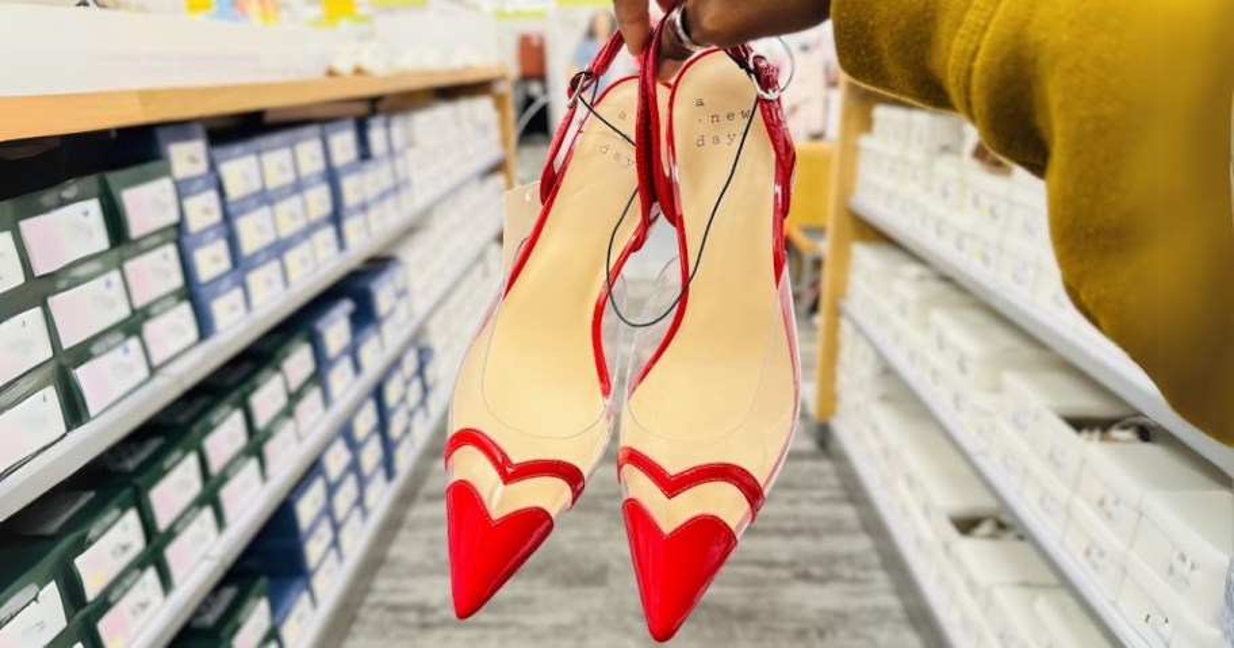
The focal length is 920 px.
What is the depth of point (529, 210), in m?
0.448
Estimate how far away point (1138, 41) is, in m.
0.218
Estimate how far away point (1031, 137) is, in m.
0.245
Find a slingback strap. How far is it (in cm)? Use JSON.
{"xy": [573, 107], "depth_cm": 39.4}
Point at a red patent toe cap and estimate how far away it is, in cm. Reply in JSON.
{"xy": [674, 564], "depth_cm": 34.8}
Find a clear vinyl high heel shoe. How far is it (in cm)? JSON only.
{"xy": [709, 332], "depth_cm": 42.3}
